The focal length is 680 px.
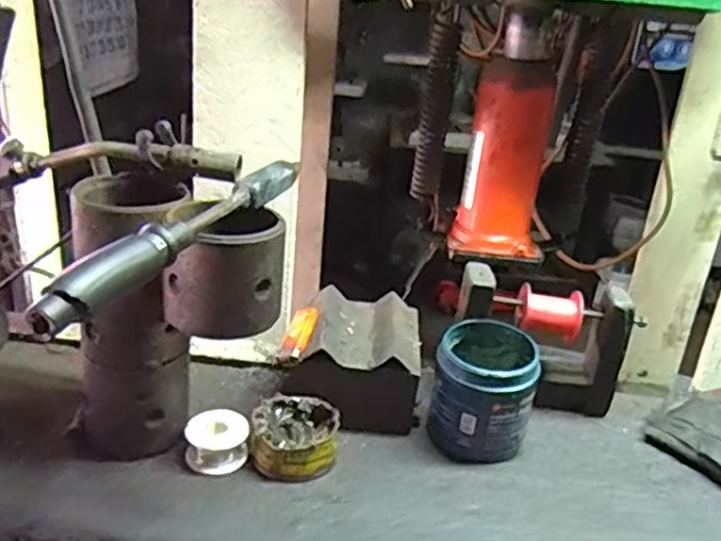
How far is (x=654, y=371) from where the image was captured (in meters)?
1.230

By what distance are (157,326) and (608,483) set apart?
42.3 cm

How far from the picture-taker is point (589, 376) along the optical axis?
2.303 ft

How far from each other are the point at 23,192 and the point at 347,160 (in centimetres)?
235.2

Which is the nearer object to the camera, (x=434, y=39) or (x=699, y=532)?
(x=699, y=532)

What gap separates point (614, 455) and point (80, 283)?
0.522 m

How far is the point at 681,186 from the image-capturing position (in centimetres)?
108.5

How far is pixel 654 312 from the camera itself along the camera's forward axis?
1181 mm

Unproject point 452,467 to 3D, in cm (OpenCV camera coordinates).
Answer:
(8.5, 18.3, 63.2)

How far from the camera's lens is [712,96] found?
1.024 metres

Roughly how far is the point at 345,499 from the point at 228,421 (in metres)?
0.124

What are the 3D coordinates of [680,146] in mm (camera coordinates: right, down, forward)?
(498, -193, 1065)

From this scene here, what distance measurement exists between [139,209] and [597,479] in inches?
18.27

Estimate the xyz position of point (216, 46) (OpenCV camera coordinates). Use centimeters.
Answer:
(-16.3, -25.3, 77.2)

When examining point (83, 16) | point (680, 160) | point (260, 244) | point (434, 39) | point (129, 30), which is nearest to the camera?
point (260, 244)

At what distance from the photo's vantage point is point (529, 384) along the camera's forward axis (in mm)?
606

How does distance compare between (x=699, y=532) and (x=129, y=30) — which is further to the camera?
(x=129, y=30)

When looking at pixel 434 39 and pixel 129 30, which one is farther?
pixel 129 30

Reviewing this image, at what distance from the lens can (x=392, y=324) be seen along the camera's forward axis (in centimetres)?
66.4

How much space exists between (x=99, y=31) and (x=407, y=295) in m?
1.842

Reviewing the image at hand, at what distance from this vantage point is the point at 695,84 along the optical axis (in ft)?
3.362

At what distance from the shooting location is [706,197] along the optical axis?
3.569 ft

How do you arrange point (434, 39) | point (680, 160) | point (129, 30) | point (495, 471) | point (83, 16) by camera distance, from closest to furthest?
point (495, 471), point (434, 39), point (680, 160), point (83, 16), point (129, 30)
